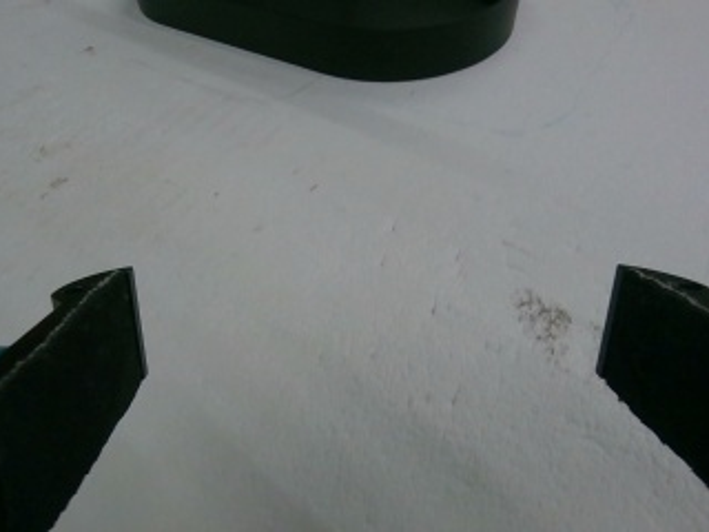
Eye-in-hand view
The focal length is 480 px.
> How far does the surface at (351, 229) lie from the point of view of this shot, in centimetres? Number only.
19.7
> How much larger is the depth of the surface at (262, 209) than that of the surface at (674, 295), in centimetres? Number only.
12.5
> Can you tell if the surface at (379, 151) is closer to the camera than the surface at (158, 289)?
No
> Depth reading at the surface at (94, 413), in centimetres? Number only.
7.2
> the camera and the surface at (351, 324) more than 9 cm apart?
Yes
